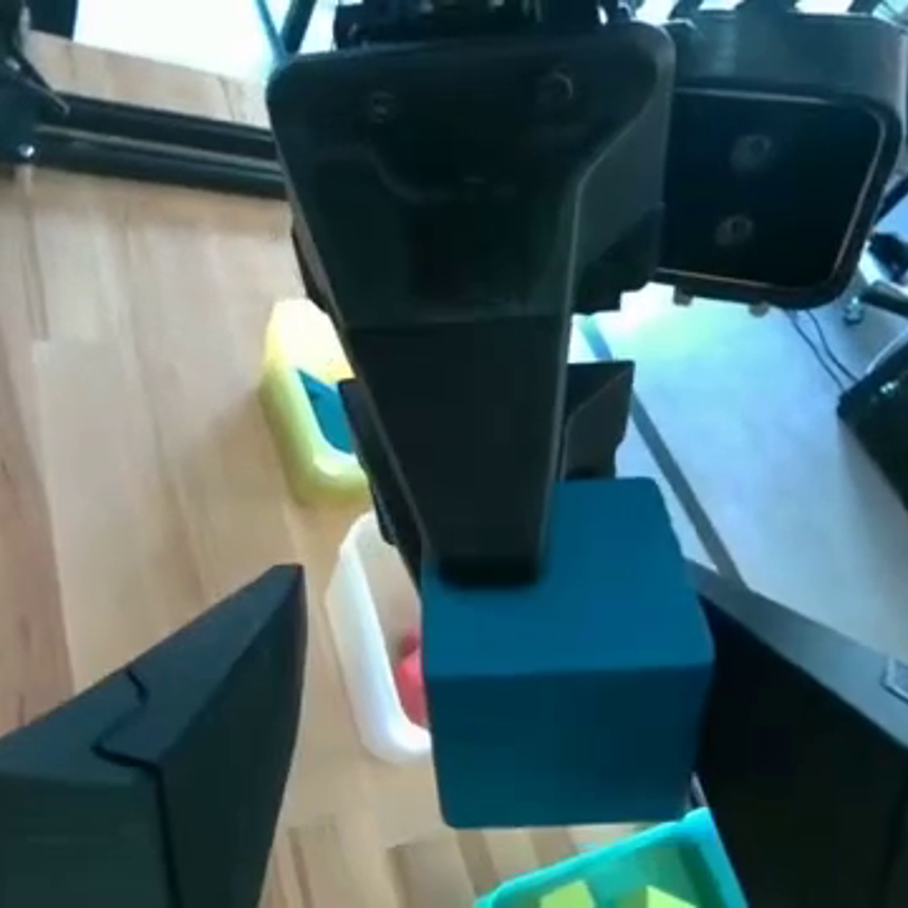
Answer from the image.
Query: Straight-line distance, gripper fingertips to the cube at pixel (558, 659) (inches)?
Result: 0.8 inches
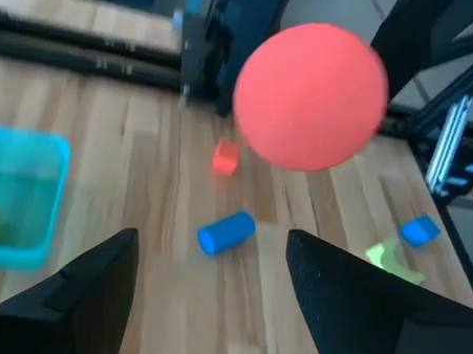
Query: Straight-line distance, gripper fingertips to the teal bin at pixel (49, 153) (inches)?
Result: 11.7 inches
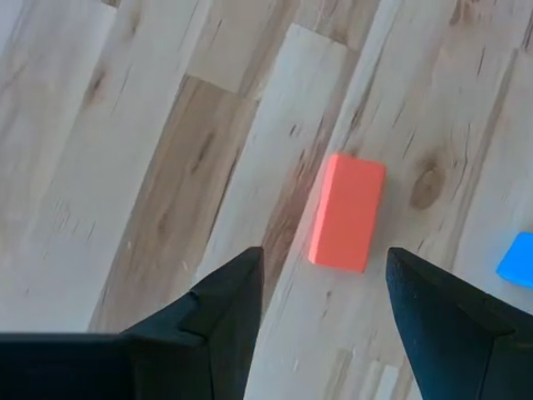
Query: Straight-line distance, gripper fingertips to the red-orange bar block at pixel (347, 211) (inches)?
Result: 3.3 inches
